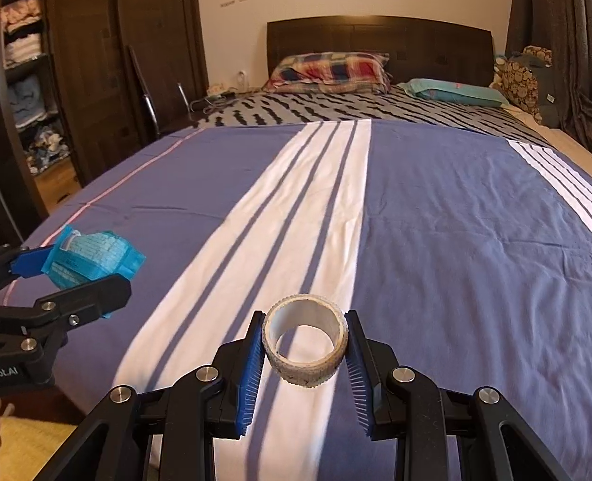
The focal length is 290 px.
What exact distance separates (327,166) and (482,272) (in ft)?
1.185

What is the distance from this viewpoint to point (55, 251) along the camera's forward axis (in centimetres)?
14.6

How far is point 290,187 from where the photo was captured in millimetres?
492

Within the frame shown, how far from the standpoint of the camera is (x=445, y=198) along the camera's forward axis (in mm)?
412

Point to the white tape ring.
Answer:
(305,345)

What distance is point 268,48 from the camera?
162.9cm

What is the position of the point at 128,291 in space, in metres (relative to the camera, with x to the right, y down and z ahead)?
(-0.088, 0.026, 0.133)

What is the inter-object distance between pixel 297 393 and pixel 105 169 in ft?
5.235

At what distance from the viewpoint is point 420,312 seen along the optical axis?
24.1 cm

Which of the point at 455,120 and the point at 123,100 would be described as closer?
the point at 455,120

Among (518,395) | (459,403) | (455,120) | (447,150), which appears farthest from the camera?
(455,120)

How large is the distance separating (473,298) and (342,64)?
1.440 metres

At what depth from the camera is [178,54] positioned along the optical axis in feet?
5.216

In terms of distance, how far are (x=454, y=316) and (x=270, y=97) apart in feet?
4.714

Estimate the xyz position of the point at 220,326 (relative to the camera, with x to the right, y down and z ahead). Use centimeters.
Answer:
(-7.2, 8.0, 26.0)

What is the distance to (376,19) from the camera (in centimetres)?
135.9

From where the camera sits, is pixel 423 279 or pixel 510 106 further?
pixel 510 106

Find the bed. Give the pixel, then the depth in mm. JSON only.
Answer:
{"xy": [468, 246], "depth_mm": 309}

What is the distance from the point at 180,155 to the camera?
0.726 metres
